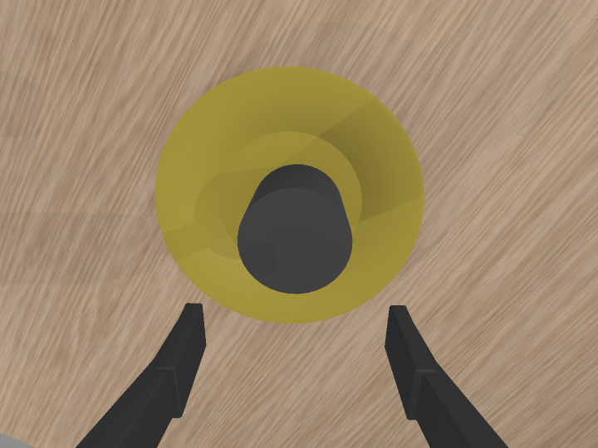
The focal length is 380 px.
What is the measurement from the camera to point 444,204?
0.250 meters

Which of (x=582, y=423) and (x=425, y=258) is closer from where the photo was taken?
(x=425, y=258)

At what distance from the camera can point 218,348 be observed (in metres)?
0.294

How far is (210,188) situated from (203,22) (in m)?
0.096

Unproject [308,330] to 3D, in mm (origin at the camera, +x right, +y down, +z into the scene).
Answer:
(7, 81, 287)

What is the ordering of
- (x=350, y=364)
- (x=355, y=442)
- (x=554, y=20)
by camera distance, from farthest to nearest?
(x=355, y=442) → (x=350, y=364) → (x=554, y=20)

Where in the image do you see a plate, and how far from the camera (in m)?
[265, 141], 0.234 m

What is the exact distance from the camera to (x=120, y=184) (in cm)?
24.9

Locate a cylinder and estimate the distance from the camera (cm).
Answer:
(295,231), 19.1 cm

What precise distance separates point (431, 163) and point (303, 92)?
0.307 feet

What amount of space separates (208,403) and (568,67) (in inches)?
13.70

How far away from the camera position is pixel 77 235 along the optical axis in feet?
0.862

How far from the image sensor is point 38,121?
23.6 centimetres

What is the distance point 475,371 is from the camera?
29.7 centimetres

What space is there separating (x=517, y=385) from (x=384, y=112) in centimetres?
24.6

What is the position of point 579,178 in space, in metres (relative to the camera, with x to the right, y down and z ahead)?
(0.180, -0.029, 0.242)

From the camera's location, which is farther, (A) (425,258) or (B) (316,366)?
(B) (316,366)

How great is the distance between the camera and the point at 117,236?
262 millimetres

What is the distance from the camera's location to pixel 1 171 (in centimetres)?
24.8
